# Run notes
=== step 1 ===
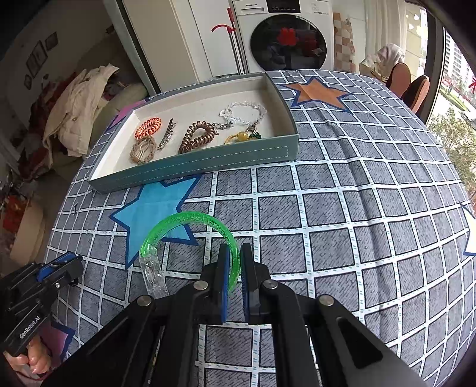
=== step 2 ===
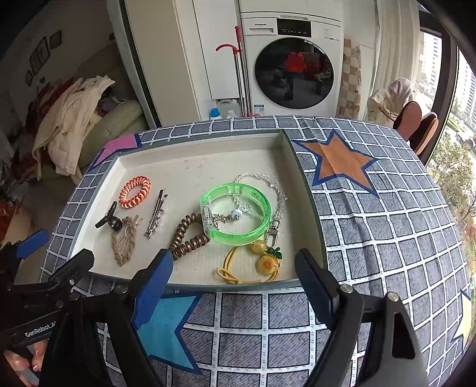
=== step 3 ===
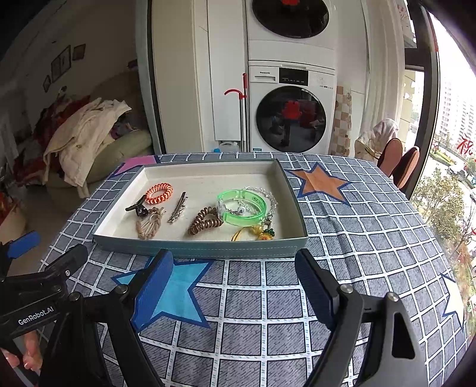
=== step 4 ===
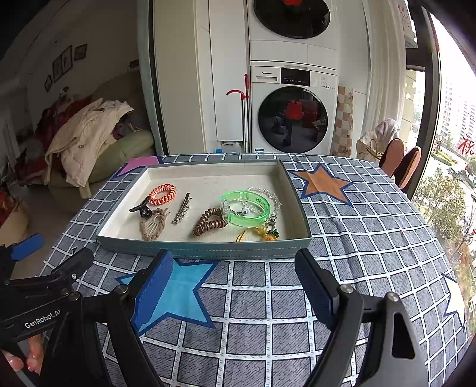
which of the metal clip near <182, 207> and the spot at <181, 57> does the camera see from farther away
the spot at <181, 57>
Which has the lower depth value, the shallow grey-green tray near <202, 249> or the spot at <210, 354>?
the spot at <210, 354>
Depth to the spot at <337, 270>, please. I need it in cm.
19.1 centimeters
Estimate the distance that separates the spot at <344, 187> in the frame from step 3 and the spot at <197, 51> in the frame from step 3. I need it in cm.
100.5 centimeters
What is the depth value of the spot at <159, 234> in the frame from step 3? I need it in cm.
24.9 centimeters
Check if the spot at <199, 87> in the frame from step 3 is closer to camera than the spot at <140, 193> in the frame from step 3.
no
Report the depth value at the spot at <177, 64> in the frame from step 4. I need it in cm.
76.1 centimeters
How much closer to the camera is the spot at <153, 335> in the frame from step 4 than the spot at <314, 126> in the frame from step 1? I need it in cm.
7.7 centimeters
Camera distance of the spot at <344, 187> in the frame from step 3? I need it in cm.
33.1 centimeters
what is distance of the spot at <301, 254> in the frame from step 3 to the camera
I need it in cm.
10.0 centimeters
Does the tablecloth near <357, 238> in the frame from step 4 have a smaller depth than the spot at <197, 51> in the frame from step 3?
yes
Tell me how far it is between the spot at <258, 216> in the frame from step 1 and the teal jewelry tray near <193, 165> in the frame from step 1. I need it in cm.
9.1 centimeters
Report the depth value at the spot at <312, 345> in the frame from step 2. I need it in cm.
11.3 centimeters
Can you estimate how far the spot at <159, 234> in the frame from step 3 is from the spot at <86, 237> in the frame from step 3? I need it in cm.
15.7 centimeters
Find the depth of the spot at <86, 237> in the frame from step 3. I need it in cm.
24.8 centimeters
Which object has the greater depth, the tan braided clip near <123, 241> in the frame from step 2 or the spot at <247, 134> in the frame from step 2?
the spot at <247, 134> in the frame from step 2
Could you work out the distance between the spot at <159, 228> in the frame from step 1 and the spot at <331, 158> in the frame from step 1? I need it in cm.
19.1 centimeters
